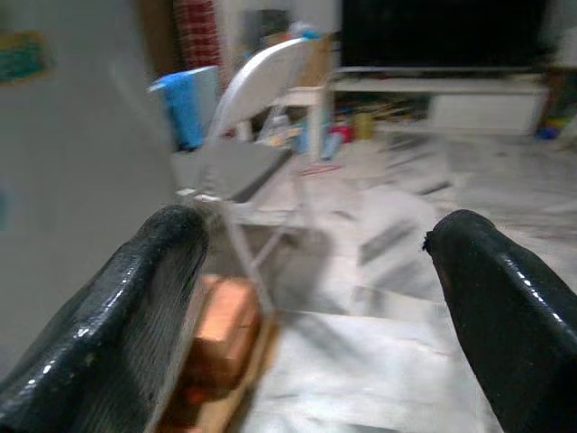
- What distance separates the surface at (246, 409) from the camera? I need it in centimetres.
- 88.5 cm
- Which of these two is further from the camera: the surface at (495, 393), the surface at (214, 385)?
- the surface at (214, 385)
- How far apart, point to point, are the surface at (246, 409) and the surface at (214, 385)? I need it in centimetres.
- 9.8 cm
